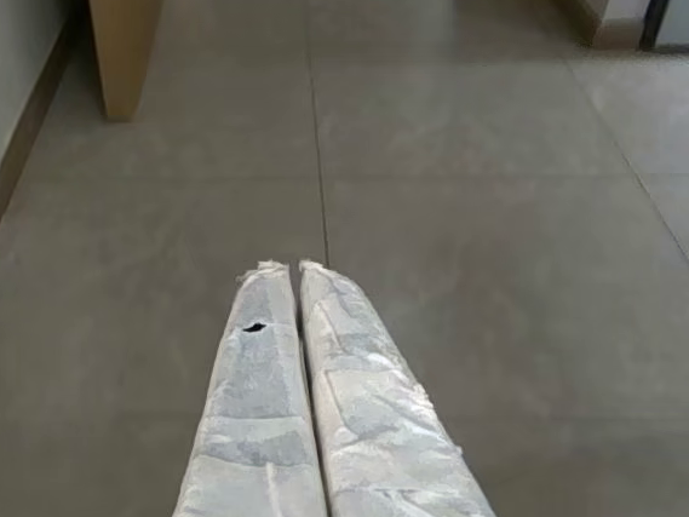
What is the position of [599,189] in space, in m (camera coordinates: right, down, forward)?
(0.475, -0.125, 1.611)

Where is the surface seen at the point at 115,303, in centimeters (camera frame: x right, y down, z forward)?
(-37.7, 7.4, 125.4)

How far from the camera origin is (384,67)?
198.7cm

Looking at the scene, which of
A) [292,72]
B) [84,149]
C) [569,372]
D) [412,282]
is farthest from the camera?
[292,72]

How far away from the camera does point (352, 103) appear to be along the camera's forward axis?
183.6 centimetres

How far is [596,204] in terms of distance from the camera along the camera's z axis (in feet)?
5.16

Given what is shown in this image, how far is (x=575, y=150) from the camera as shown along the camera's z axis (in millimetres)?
1721

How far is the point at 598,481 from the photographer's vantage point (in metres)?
1.06

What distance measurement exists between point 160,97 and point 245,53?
29.2 cm

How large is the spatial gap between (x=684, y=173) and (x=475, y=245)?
50.6 centimetres

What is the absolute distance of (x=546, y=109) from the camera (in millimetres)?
1855

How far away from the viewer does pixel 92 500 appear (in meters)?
0.96

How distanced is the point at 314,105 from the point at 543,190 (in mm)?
542

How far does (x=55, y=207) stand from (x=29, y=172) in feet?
0.49

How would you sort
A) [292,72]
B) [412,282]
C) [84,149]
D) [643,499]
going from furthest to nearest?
[292,72]
[84,149]
[412,282]
[643,499]

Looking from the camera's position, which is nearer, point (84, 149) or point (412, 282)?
point (412, 282)

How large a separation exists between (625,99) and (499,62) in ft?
1.01

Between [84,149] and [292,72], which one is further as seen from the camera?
[292,72]

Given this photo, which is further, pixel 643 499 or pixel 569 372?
pixel 569 372

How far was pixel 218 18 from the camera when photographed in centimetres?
217.7

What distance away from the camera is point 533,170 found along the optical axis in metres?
1.65

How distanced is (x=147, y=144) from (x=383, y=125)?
50.8cm

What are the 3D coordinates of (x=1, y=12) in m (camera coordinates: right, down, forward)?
(-0.653, -0.468, 1.464)
